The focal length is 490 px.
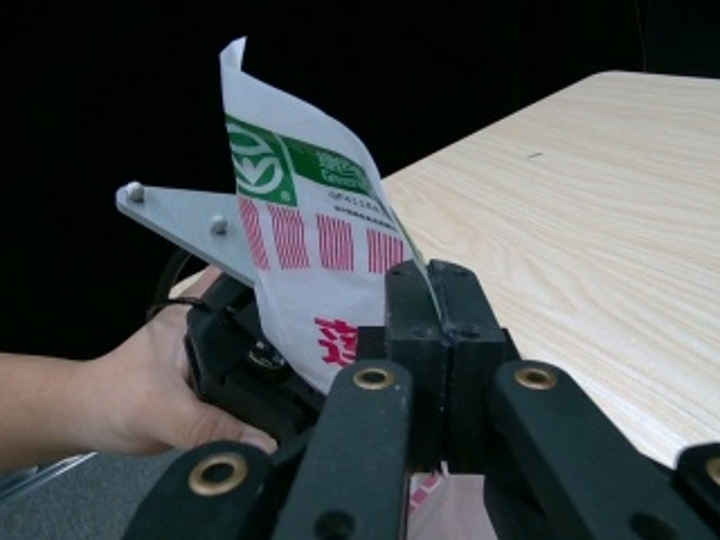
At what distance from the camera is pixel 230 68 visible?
0.318 ft

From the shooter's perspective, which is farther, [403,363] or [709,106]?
[709,106]

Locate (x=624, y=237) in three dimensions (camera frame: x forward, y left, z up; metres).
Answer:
(0.340, -0.189, 0.023)

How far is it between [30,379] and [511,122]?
51.8 cm

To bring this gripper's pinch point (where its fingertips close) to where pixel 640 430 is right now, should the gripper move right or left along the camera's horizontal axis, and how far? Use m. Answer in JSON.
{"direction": "right", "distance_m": 0.119}

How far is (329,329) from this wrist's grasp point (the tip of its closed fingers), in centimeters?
3.6

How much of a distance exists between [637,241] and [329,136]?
31.2 cm

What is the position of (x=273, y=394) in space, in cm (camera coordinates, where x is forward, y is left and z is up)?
(20.0, 3.5, -5.1)

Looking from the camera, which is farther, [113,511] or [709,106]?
[113,511]

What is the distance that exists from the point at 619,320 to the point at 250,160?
10.00 inches

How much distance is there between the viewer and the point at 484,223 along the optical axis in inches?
16.18

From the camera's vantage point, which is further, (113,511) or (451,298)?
(113,511)

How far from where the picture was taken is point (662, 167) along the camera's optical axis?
15.57 inches

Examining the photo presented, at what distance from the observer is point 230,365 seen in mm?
198

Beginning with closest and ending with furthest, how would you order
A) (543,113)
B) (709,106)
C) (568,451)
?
(568,451), (709,106), (543,113)

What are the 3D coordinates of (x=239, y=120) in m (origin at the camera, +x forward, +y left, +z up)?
(0.101, 0.024, 0.030)

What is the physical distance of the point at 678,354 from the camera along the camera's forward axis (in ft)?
0.82

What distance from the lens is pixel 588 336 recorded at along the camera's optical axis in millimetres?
280

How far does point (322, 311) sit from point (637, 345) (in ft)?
0.69

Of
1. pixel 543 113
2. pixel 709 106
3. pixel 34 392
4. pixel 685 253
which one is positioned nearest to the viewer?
pixel 34 392

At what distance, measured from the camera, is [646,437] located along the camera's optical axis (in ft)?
0.72

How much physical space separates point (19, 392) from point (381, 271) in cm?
23.8

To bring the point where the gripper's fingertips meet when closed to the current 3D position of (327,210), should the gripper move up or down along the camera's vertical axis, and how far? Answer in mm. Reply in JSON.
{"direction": "up", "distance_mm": 20}

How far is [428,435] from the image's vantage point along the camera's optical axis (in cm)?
8.2

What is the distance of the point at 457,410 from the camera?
80 mm

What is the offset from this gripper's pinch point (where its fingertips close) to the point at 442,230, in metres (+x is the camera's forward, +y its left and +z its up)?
(0.312, -0.057, 0.041)

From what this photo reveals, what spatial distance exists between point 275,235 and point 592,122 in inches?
19.28
